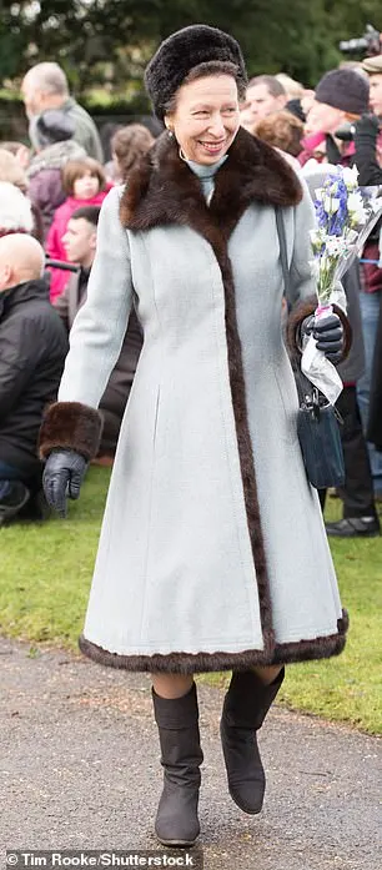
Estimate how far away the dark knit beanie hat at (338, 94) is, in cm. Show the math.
Endpoints: (315, 91), (369, 91)
Real size: about 27.4 cm
Apparent size = 369 - 315 = 54 px
Focal length: about 1620 px
Distance from the camera = focal length * real size / apparent size = 1620 * 27.4 / 54 = 822.0 cm
